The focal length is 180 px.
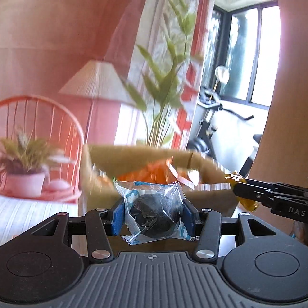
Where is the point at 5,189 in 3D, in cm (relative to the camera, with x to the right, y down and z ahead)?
(-49.8, 11.3, 43.0)

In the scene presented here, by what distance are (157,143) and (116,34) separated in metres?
0.462

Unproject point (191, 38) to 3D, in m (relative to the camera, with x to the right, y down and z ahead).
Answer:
(0.166, -0.524, 0.664)

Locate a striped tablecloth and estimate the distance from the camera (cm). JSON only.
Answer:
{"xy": [14, 217], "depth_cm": 34.4}

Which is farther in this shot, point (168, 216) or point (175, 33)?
point (175, 33)

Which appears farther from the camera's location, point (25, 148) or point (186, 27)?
point (186, 27)

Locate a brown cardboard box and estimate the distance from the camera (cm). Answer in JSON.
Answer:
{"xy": [99, 184], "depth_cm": 20.5}

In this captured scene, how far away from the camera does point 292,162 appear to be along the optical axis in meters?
0.496

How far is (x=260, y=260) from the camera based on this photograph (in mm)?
49

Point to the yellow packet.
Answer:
(245, 203)

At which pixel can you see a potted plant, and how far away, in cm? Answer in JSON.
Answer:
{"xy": [25, 164], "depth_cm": 45.7}

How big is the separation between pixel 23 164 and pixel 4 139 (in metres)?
0.106

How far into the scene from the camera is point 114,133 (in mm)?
623

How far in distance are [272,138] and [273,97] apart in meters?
0.170

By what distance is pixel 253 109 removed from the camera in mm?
1331

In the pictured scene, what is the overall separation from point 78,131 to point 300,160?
2.522 ft

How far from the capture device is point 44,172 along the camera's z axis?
507mm

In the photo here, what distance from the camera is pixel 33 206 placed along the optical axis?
41.7 centimetres

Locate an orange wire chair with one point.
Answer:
(28, 104)

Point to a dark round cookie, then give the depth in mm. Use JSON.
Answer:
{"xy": [154, 217], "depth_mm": 128}

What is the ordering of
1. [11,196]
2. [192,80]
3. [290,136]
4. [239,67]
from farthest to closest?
1. [239,67]
2. [192,80]
3. [290,136]
4. [11,196]

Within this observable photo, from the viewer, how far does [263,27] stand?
1.254 m

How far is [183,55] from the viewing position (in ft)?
2.214
